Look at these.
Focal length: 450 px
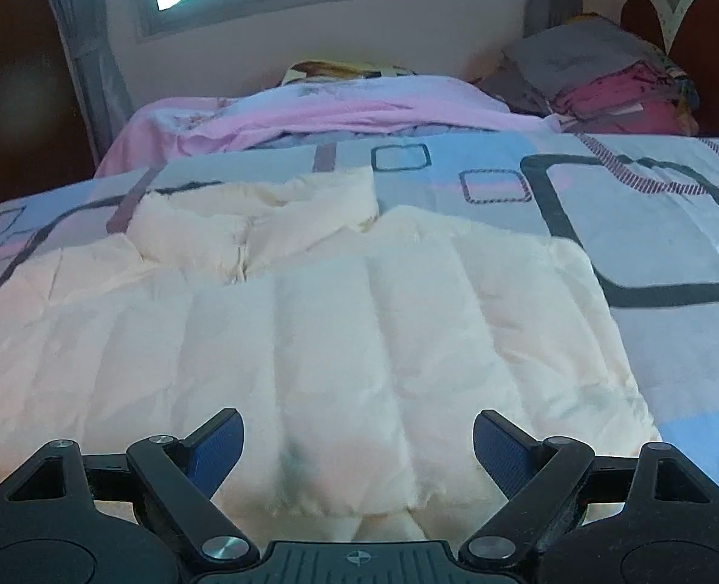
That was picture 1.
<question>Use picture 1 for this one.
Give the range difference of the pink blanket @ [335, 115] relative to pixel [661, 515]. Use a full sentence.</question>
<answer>Depth-wise, the pink blanket @ [335, 115] exceeds pixel [661, 515] by 0.627 meters.</answer>
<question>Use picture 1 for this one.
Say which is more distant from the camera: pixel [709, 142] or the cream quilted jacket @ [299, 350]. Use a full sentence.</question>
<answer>Given pixel [709, 142] and the cream quilted jacket @ [299, 350], the farther one from the lens is pixel [709, 142].</answer>
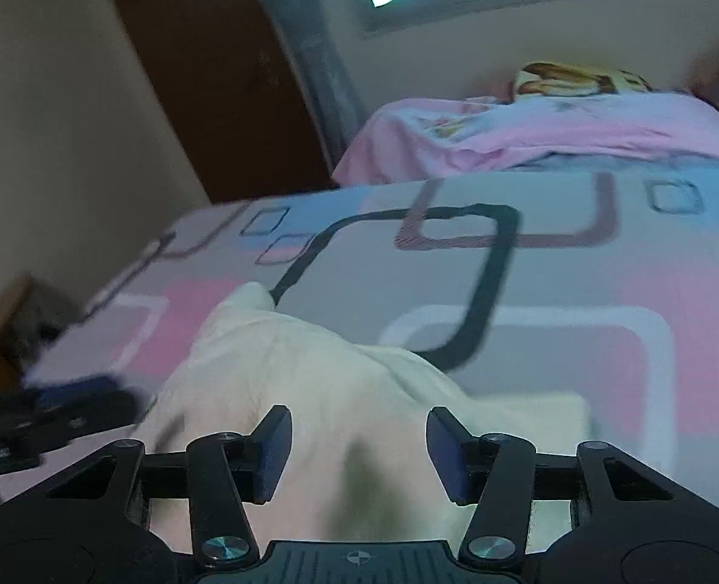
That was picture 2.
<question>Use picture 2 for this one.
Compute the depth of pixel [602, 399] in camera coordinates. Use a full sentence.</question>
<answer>Pixel [602, 399] has a depth from the camera of 0.295 meters.</answer>
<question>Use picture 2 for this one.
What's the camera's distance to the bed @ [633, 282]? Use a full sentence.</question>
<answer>The picture puts the bed @ [633, 282] at a depth of 0.372 meters.</answer>
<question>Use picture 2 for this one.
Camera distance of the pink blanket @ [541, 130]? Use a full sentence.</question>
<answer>Seen from the camera, the pink blanket @ [541, 130] lies at a depth of 0.712 meters.</answer>
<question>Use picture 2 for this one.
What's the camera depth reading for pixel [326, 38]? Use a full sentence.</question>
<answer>The distance between the lens and pixel [326, 38] is 1.622 meters.</answer>
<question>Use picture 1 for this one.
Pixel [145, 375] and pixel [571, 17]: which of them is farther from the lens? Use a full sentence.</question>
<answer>Of pixel [145, 375] and pixel [571, 17], the one farther from the camera is pixel [571, 17].</answer>
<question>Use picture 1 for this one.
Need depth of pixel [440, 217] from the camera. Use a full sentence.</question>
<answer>Pixel [440, 217] sits 0.354 meters from the camera.</answer>
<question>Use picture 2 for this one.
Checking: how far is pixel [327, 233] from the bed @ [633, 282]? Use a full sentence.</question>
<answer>The distance of pixel [327, 233] from the bed @ [633, 282] is about 0.397 meters.</answer>
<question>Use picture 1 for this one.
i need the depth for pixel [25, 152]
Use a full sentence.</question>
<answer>The depth at pixel [25, 152] is 1.697 meters.</answer>
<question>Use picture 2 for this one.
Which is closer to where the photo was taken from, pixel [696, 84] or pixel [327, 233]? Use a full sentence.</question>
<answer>Between pixel [696, 84] and pixel [327, 233], the one closer to the camera is pixel [327, 233].</answer>
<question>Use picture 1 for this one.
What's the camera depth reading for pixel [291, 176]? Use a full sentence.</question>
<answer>The camera is separated from pixel [291, 176] by 0.490 meters.</answer>
